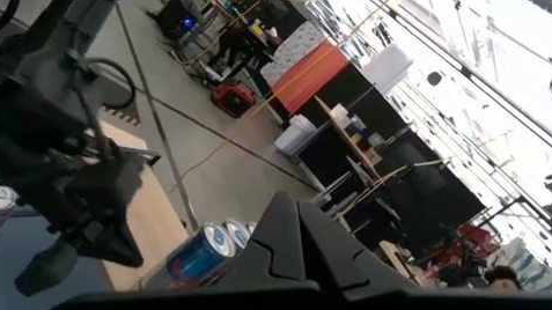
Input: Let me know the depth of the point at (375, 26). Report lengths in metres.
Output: Around 5.17 metres.
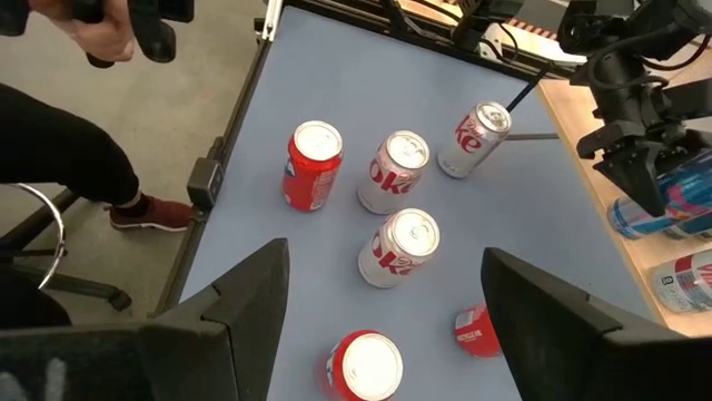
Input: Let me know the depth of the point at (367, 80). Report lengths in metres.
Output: Around 0.64 metres.
